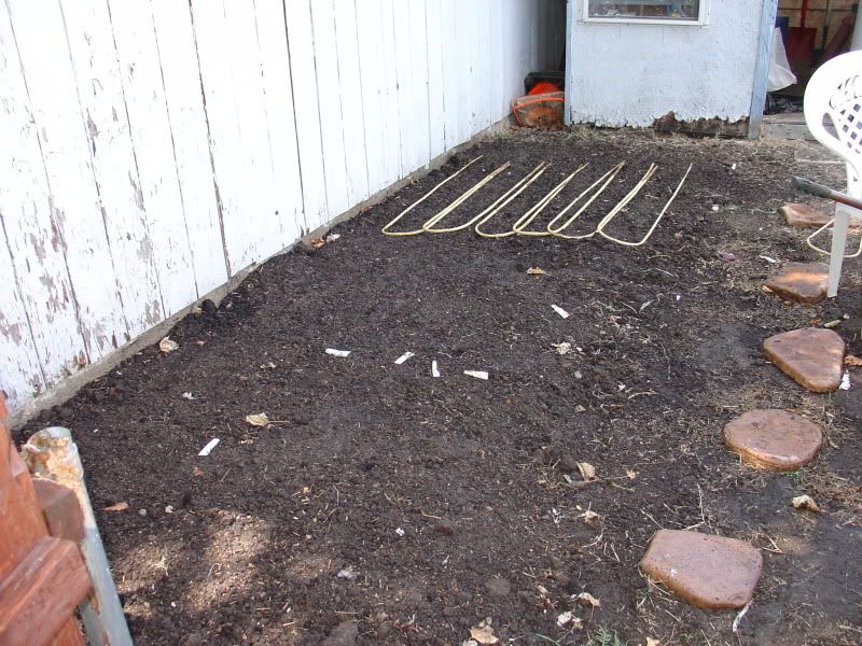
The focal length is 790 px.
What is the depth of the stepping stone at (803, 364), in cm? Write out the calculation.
Opposite edges: (762, 350), (845, 350)
Real size ≈ 34.0 cm
Size in the image = 845 − 762 = 83 px
Distance = focal length × real size ÷ size in the image = 790 × 34.0 ÷ 83 = 323.6 cm
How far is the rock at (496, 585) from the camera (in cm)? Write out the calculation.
Opposite edges: (485, 587), (511, 587)
Real size ≈ 7.0 cm
Size in the image = 511 − 485 = 26 px
Distance = focal length × real size ÷ size in the image = 790 × 7.0 ÷ 26 = 212.7 cm
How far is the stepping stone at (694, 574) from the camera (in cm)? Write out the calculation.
Opposite edges: (641, 559), (758, 582)
Real size ≈ 33.6 cm
Size in the image = √((758 − 641)² + (582 − 559)²) = 119 px
Distance = focal length × real size ÷ size in the image = 790 × 33.6 ÷ 119 = 223.1 cm
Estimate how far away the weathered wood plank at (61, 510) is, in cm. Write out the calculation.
Opposite edges: (32, 478), (79, 543)
Real size ≈ 11.2 cm
Size in the image = √((79 − 32)² + (543 − 478)²) = 80 px
Distance = focal length × real size ÷ size in the image = 790 × 11.2 ÷ 80 = 110.6 cm
